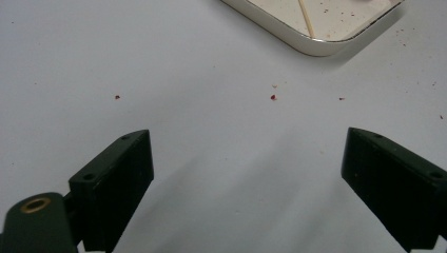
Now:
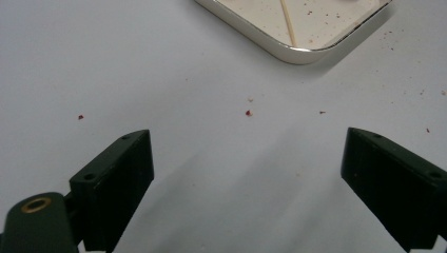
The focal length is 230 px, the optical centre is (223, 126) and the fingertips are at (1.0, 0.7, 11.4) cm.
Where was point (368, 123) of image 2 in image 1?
[384, 110]
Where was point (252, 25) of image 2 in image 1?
[273, 17]
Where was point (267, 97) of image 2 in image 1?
[288, 85]
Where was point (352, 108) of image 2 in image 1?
[369, 96]
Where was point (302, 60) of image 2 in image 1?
[320, 52]
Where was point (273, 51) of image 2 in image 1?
[293, 42]
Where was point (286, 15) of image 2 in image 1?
[304, 12]
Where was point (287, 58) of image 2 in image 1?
[306, 49]
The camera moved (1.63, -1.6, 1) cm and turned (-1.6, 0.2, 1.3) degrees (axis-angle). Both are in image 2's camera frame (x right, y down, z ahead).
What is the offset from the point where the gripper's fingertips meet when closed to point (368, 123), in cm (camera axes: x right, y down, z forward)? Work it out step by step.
Same point in image 1: (384, 110)
Lens distortion: small
Corrected for the turn = (384, 110) rotated by (1.6, -0.2, -1.3) degrees = (383, 100)
Parallax in y = 100 - 123 = -23 px
Pixels from centre = 100 - 126 = -26 px
Depth = (focal length · move down - pixels from centre · move ahead) / parallax = (230 · (-1.6) - (-26) · 1) / (-23) = (-368 - (-26)) / (-23) = -342 / (-23) = 14.9 cm
Right of the camera = (x - centre x) · depth / focal length = (368 - 223) · 14.9 / 230 = 9.4 cm
Down from the camera = (y - centre y) · depth / focal length = (123 - 126) · 14.9 / 230 = -0.2 cm
From the fingertips = (right, down, depth) - fingertips = (9.4, -0.2, 14.9) - (1.0, 0.7, 11.4) = (8.4, -0.9, 3.5) cm
Would closing now pinch that exact spot? no
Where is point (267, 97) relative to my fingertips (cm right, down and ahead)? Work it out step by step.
Same point in image 1: (288, 85)
Lens distortion: small
Corrected for the turn = (288, 85) rotated by (1.6, -0.2, -1.3) degrees = (286, 77)
Parallax in y = 77 - 97 = -20 px
Pixels from centre = 77 - 126 = -49 px
Depth = (focal length · move down - pixels from centre · move ahead) / parallax = (230 · (-1.6) - (-49) · 1) / (-20) = (-368 - (-49)) / (-20) = -319 / (-20) = 15.9 cm
Right of the camera = (x - centre x) · depth / focal length = (267 - 223) · 15.9 / 230 = 3.0 cm
Down from the camera = (y - centre y) · depth / focal length = (97 - 126) · 15.9 / 230 = -2.0 cm
From the fingertips = (right, down, depth) - fingertips = (3.0, -2.0, 15.9) - (1.0, 0.7, 11.4) = (2.0, -2.7, 4.5) cm
Would closing now pinch that exact spot? no
